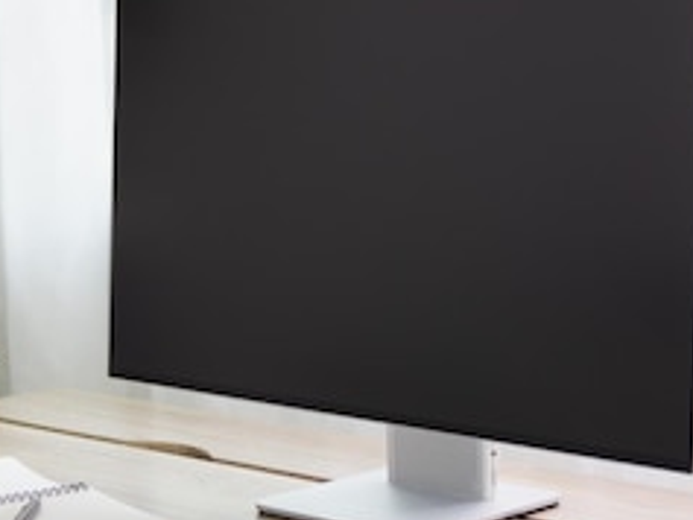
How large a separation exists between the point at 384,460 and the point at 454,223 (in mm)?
413

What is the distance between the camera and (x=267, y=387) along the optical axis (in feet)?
7.30

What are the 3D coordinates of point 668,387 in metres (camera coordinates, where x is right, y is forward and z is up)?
(0.25, 1.96, -0.10)

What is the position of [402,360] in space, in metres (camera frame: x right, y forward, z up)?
(0.05, 2.13, -0.09)

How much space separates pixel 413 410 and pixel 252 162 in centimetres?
28

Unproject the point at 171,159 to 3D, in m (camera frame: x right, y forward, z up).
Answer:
(-0.16, 2.29, 0.09)

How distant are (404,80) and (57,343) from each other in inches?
46.0

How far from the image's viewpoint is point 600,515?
221cm

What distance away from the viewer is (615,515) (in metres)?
2.21

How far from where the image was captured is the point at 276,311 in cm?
222

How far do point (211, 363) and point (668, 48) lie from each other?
552 millimetres

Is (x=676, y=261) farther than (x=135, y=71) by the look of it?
No

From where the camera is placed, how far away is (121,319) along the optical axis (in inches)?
92.2

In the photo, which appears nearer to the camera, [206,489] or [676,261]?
[676,261]

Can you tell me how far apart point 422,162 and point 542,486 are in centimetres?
37

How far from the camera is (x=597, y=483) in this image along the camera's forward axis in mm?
2336

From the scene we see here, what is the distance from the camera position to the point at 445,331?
2098 millimetres

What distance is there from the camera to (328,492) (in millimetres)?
2239

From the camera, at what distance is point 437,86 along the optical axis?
210 cm

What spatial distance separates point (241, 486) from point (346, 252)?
11.5 inches
